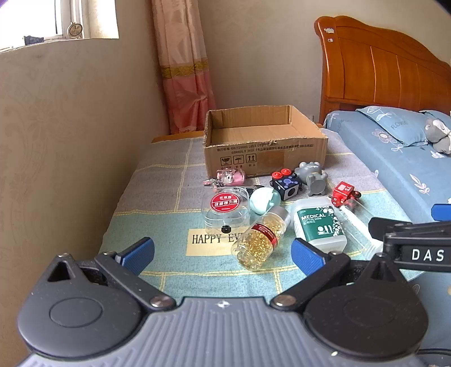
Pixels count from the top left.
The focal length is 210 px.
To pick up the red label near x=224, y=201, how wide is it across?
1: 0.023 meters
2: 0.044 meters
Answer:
2
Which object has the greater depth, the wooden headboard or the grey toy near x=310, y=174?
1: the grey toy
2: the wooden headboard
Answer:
2
